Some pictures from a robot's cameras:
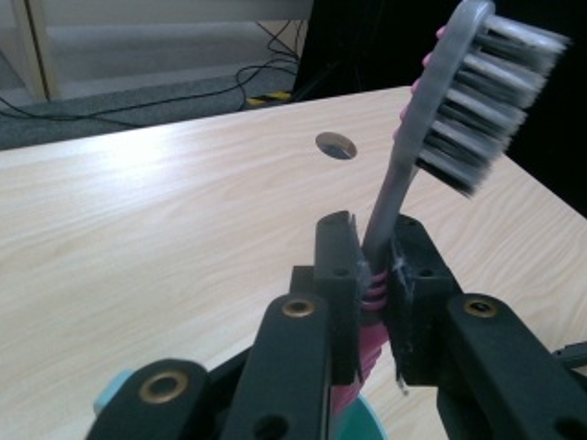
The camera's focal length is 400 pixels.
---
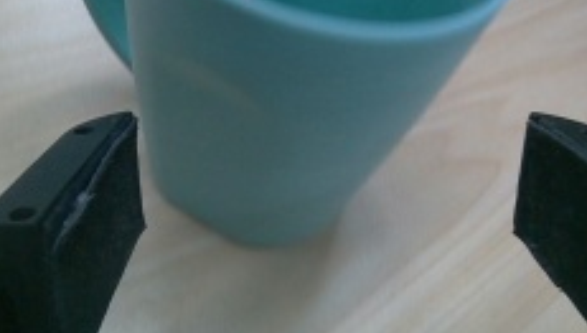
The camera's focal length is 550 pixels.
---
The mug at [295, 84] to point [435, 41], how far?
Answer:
28 mm
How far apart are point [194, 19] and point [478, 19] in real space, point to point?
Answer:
54 mm
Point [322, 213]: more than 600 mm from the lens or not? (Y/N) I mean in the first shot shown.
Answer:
N
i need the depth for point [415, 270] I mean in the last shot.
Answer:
186 mm
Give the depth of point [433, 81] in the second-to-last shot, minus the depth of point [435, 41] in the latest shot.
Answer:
-29 mm
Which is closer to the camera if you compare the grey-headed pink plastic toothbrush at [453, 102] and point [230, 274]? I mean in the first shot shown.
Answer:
the grey-headed pink plastic toothbrush at [453, 102]
